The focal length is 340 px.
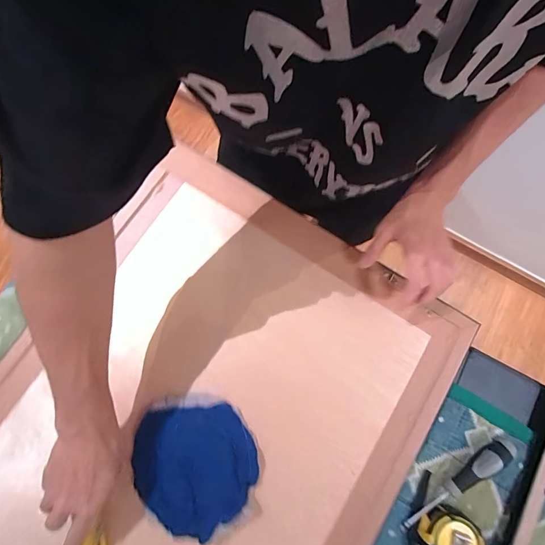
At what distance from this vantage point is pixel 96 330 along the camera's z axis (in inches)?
12.95

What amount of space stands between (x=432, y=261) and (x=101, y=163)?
35.8cm

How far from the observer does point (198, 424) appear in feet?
1.43

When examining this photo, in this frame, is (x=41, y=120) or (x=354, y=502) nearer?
(x=41, y=120)

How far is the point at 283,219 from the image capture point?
499mm

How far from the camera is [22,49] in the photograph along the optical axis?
0.20m

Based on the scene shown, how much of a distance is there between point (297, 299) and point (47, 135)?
0.34 meters

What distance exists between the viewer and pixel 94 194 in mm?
267

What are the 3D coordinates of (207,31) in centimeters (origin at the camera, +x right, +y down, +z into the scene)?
(-4.4, -16.5, 23.1)

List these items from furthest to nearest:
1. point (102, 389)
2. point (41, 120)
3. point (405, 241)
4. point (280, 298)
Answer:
point (280, 298) > point (405, 241) > point (102, 389) > point (41, 120)

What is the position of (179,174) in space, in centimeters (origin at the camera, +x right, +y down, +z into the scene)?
(-13.1, -13.8, 48.2)

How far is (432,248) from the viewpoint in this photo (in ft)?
1.31

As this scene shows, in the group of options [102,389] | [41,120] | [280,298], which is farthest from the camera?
[280,298]

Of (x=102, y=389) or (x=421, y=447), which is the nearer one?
(x=102, y=389)

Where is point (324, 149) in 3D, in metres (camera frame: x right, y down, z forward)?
(0.066, -0.156, 0.427)

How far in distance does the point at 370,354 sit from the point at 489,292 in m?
1.08

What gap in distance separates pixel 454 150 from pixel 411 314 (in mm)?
211

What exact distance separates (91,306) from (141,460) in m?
0.22

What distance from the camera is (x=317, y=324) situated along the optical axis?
48.5 cm

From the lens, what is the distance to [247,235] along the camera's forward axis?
48.3 cm

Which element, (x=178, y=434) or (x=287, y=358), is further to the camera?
(x=287, y=358)

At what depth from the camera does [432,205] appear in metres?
0.40

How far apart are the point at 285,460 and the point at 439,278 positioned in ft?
0.97
